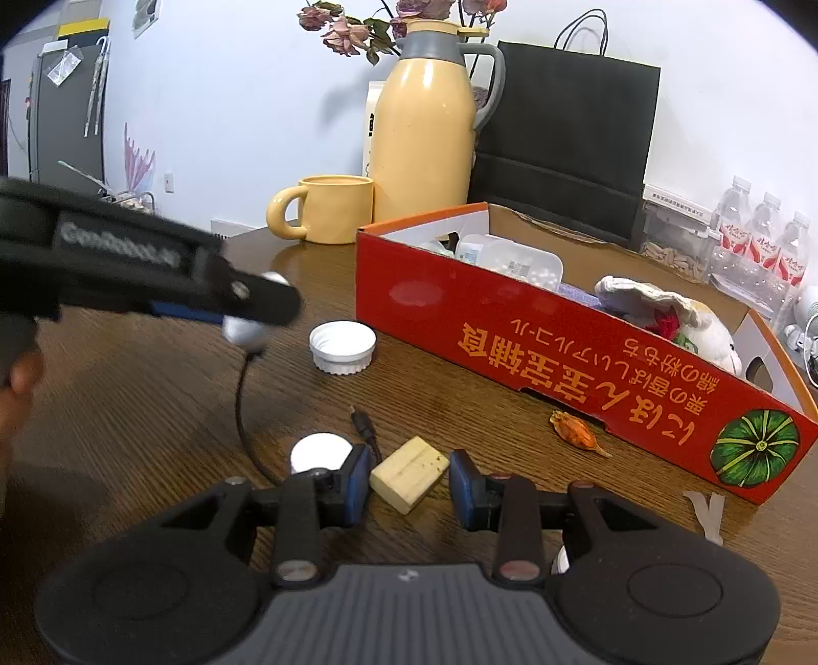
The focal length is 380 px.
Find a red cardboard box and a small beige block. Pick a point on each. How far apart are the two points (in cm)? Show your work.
Red cardboard box: at (645, 400), depth ~ 18.1 cm
Small beige block: at (410, 472), depth ~ 15.2 cm
Offset across the image ~ 13.3 cm
Depth offset = 18.1 - 15.2 = 2.9 cm
Distance = sqrt(offset across the image**2 + depth offset**2) = sqrt(13.3**2 + 2.9**2) = 13.6 cm
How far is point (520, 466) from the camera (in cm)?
18.2
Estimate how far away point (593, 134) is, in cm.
40.8
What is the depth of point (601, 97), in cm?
37.3
